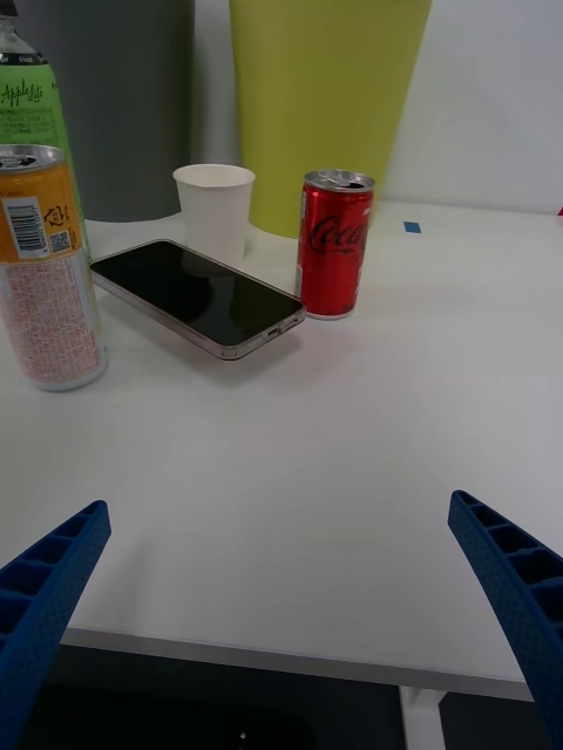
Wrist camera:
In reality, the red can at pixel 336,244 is 5.1 centimeters wide.
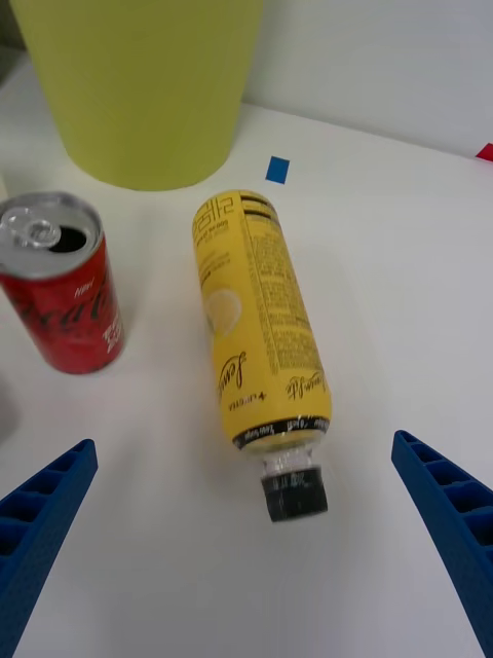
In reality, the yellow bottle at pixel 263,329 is 5.9 centimeters wide.
